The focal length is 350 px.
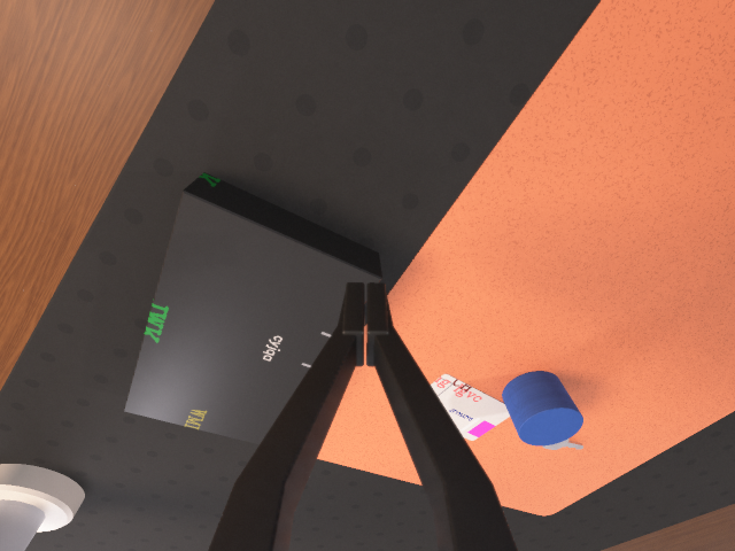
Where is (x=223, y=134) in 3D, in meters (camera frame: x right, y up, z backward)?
(-0.070, 0.068, -0.168)

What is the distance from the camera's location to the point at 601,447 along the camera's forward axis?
336 millimetres

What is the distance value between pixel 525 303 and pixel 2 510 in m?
0.465

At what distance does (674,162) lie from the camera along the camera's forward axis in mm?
184

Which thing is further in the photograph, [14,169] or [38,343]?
[14,169]

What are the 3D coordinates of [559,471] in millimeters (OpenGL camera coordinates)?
(199, -203, -358)

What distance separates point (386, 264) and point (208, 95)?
0.126 meters

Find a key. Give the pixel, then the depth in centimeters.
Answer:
(564,444), 32.5 centimeters

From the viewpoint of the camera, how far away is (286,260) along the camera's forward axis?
0.175 metres

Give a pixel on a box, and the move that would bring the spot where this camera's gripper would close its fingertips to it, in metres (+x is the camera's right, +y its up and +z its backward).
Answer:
(240, 311), offset (-0.070, -0.011, -0.056)

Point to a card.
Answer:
(469, 406)

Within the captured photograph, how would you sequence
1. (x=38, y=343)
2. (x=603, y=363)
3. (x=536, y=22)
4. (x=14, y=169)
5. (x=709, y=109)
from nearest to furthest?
(x=536, y=22) → (x=709, y=109) → (x=38, y=343) → (x=603, y=363) → (x=14, y=169)

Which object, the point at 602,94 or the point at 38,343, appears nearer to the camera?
the point at 602,94

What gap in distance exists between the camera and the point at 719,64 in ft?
0.524

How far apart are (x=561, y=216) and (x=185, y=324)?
0.729 feet

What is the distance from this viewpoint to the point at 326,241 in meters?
0.184

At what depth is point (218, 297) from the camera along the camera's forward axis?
0.186m

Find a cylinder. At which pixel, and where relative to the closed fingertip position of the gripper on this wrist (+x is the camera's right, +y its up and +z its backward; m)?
(541,409), offset (0.124, -0.085, -0.110)

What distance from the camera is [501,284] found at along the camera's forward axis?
22.3cm

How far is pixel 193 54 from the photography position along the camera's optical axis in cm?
15.0

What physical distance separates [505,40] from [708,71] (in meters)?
0.099
